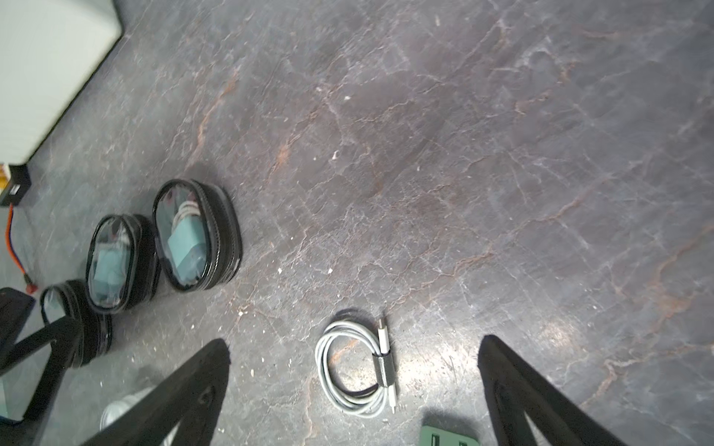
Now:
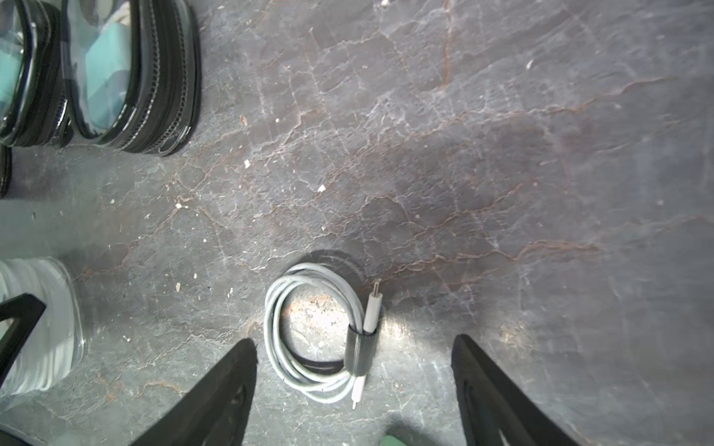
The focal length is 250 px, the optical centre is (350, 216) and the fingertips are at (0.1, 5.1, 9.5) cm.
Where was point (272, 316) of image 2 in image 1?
[323, 368]
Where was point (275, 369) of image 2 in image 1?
[335, 407]
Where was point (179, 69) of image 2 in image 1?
[227, 229]
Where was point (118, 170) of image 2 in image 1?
[193, 303]
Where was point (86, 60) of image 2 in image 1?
[169, 243]
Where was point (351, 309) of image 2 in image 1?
[370, 342]
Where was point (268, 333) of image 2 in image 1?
[323, 382]
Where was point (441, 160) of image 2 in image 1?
[393, 231]
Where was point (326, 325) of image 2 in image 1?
[360, 361]
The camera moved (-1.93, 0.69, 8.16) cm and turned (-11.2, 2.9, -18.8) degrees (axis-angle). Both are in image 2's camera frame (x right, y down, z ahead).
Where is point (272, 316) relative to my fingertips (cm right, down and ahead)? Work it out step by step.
In image 1: (323, 368)
Lens distortion: small, but non-square pixels can throw off triangulation
Depth ≈ 15.3 cm
Right of the camera ≈ -4.8 cm
Down from the camera ≈ 5.7 cm
From the fingertips = (right, down, depth) − fingertips = (-4.8, 5.7, 15.3) − (0.1, 5.1, 9.5) = (-4.9, 0.6, 5.8) cm
Would closing now pinch that exact spot? no
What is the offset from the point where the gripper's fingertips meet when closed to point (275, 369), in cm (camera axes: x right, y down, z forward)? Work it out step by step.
In image 1: (335, 407)
Lens distortion: small, but non-square pixels can throw off triangulation
Depth ≈ 14.9 cm
Right of the camera ≈ -4.5 cm
Down from the camera ≈ 8.6 cm
From the fingertips = (right, down, depth) − fingertips = (-4.5, 8.6, 14.9) − (0.1, 5.1, 9.5) = (-4.6, 3.5, 5.4) cm
Would closing now pinch that exact spot? no
